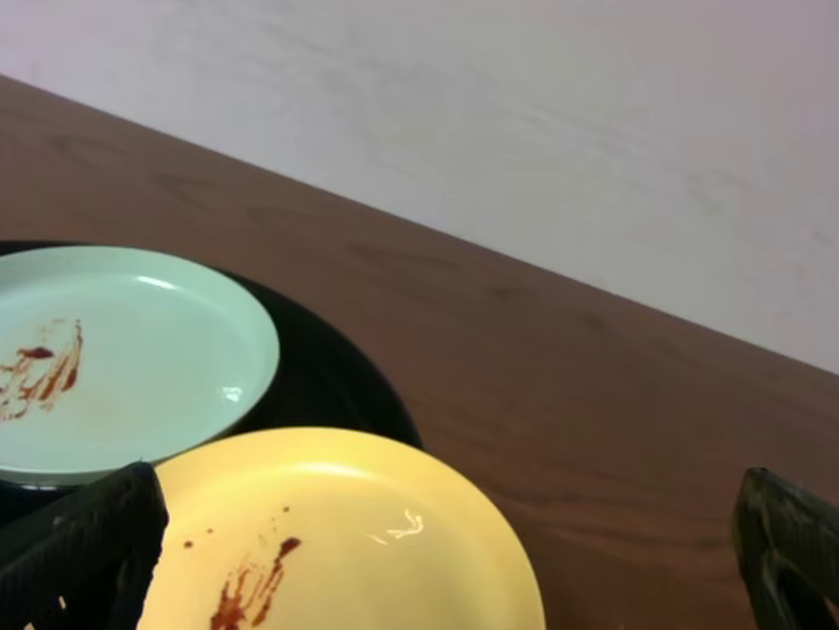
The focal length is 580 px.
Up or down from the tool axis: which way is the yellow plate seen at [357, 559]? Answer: down
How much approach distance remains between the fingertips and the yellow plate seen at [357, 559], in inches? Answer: 4.0
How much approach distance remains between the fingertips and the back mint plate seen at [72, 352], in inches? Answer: 7.7
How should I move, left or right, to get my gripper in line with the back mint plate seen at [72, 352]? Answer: left
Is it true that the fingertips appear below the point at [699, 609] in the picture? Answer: no
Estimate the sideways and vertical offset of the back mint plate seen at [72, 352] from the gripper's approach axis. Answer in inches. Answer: left: 7.8, down: 3.1
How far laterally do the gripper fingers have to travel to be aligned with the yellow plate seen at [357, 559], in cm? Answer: left: 3.5
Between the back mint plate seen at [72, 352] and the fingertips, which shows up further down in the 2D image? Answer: the fingertips
